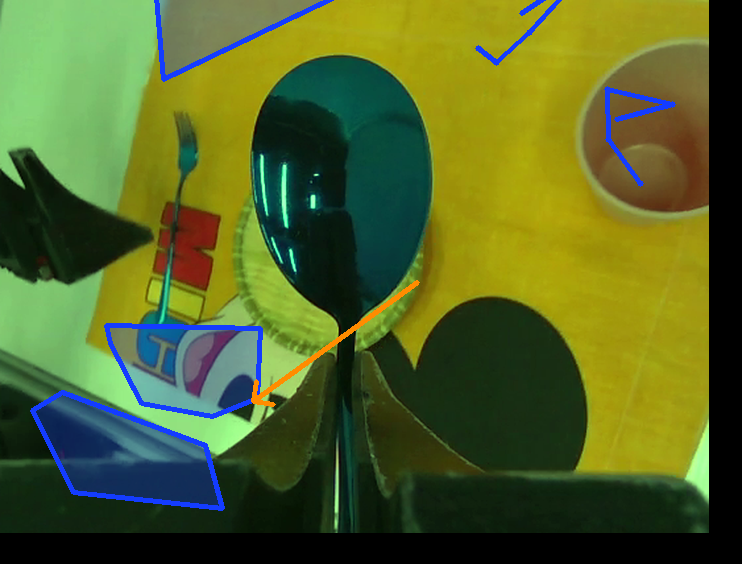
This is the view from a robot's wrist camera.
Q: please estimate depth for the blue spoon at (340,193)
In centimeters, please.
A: 11.5
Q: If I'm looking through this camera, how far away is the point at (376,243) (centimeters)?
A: 11.7
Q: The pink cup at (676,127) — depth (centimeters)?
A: 32.4
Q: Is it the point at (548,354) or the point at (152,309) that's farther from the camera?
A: point at (152,309)
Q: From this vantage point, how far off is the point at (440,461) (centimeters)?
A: 7.7
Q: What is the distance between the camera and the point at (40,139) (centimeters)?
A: 61.9
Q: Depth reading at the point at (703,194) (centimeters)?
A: 31.0
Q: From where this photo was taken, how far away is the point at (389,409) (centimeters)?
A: 9.9
